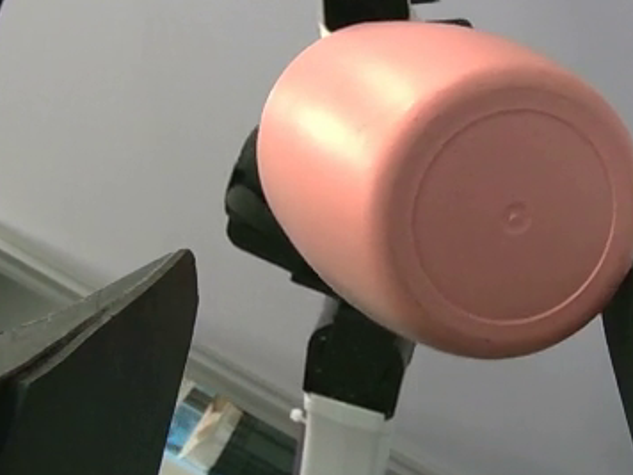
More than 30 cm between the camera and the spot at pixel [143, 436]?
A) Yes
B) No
B

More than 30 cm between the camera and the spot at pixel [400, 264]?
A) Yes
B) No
B

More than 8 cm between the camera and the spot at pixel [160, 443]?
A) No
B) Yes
B

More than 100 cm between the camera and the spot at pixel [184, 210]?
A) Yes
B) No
B

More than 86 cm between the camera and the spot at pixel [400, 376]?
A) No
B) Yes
A

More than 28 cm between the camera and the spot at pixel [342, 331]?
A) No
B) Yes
B

